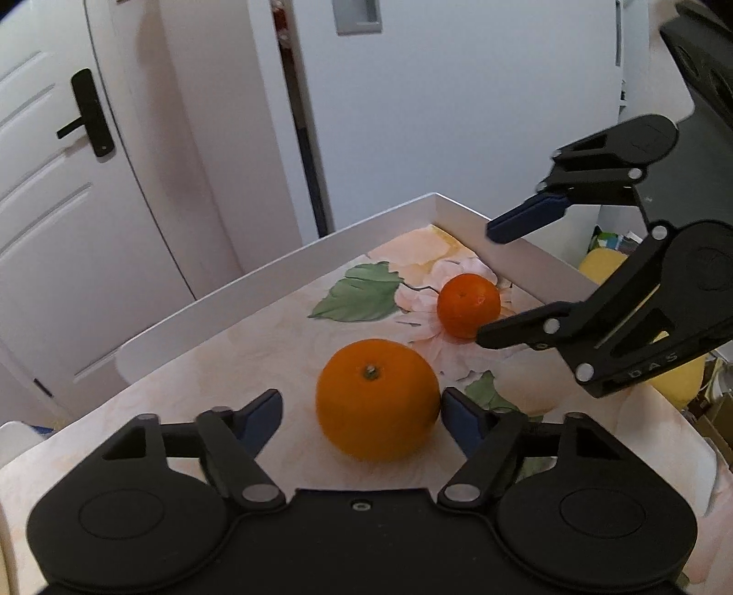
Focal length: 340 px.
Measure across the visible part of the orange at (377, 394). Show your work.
Actual span ≈ 5.6 cm
Opposite edges: (373, 461), (381, 339)
Span in the image = sqrt((381 - 373)^2 + (461 - 339)^2) = 122 px
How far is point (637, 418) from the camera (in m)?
0.141
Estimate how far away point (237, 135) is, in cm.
33.9
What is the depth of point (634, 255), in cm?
10.2
